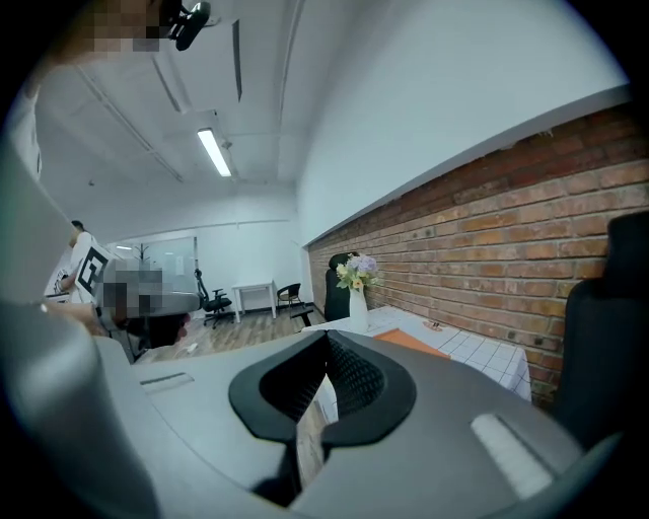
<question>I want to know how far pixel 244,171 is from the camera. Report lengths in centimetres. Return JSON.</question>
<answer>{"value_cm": 305}</answer>
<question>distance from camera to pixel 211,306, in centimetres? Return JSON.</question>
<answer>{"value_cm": 250}</answer>
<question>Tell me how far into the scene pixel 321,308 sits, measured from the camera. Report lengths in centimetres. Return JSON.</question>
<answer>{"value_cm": 293}</answer>
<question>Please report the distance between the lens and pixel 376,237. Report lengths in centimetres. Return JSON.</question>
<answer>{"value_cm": 108}</answer>
